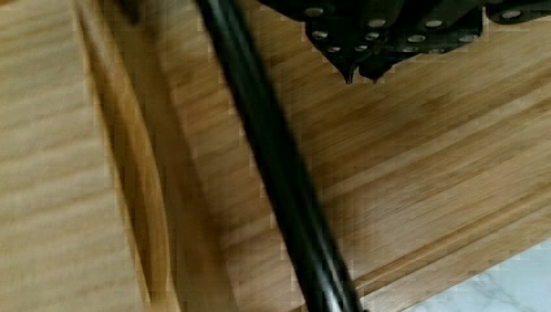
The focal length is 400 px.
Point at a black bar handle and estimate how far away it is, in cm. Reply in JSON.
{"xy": [328, 289], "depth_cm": 16.7}
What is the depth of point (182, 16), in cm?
28.0
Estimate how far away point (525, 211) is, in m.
0.226
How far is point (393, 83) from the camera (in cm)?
25.5
